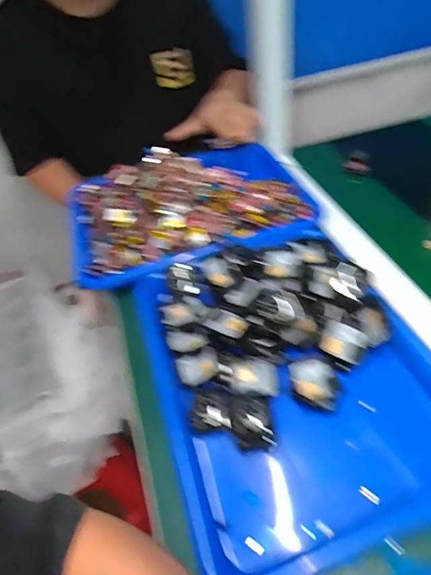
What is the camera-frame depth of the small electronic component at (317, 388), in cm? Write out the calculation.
Edges: (317, 358), (317, 408)
Physical size across the view ~ 4.7 cm
Apparent size = 408 - 358 = 50 px
Focal length ~ 390 px
Depth = focal length * physical size / apparent size = 390 * 4.7 / 50 = 36.7 cm
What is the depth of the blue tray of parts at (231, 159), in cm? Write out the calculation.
Edges: (73, 272), (316, 202)
Physical size across the view ~ 36.5 cm
Apparent size = sqrt((316 - 73)**2 + (272 - 202)**2) = 253 px
Depth = focal length * physical size / apparent size = 390 * 36.5 / 253 = 56.3 cm
